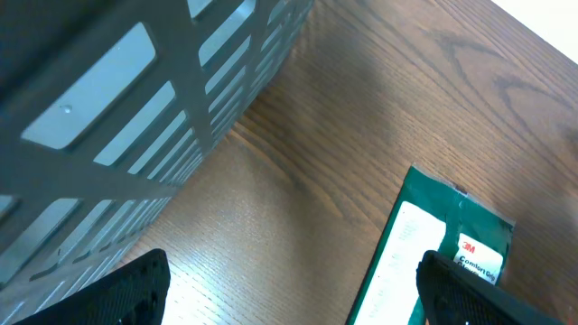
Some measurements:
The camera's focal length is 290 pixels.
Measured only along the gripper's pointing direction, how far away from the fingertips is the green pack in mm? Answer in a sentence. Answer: Along the gripper's pointing direction, the green pack lies ahead of the fingertips by 174 mm.
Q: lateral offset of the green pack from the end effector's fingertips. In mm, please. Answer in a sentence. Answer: Laterally, the green pack lies away from the gripper tips by 155 mm to the right.
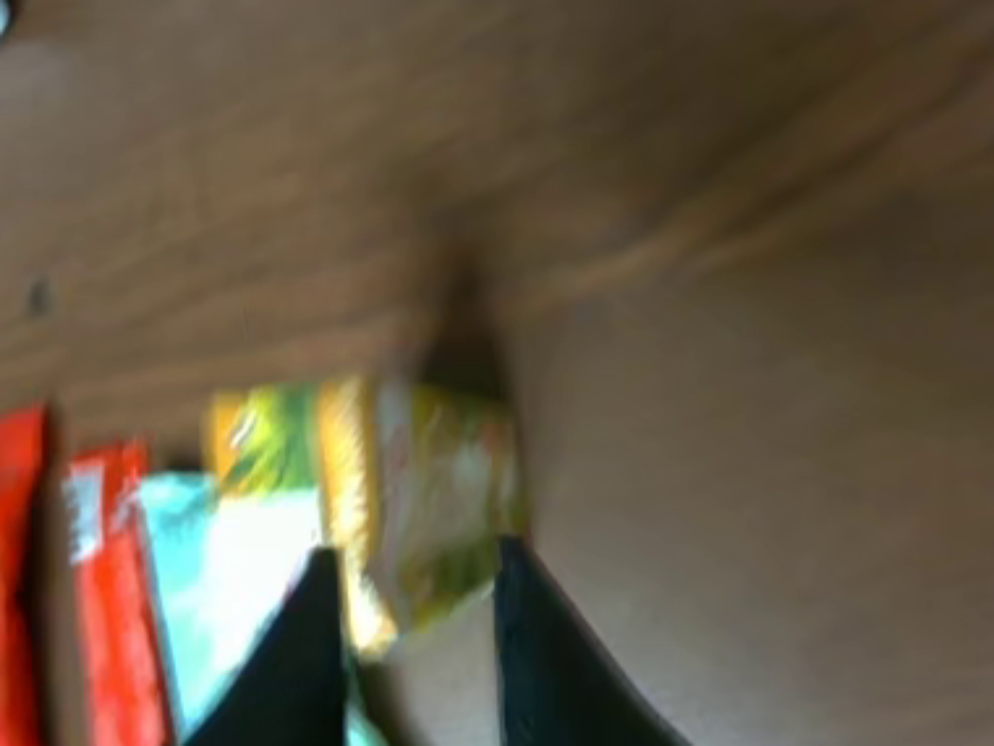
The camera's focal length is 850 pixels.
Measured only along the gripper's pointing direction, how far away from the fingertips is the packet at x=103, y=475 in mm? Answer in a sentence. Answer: Along the gripper's pointing direction, the packet at x=103, y=475 lies ahead of the fingertips by 200 mm.
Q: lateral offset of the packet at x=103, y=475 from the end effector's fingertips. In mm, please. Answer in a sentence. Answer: Laterally, the packet at x=103, y=475 lies away from the gripper tips by 117 mm to the left.
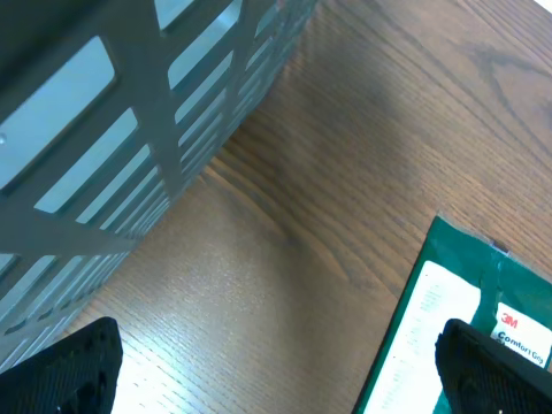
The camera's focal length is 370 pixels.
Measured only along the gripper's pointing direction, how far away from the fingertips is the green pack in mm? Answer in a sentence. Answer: Along the gripper's pointing direction, the green pack lies ahead of the fingertips by 174 mm.
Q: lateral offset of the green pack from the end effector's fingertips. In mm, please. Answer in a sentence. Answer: Laterally, the green pack lies away from the gripper tips by 161 mm to the right.
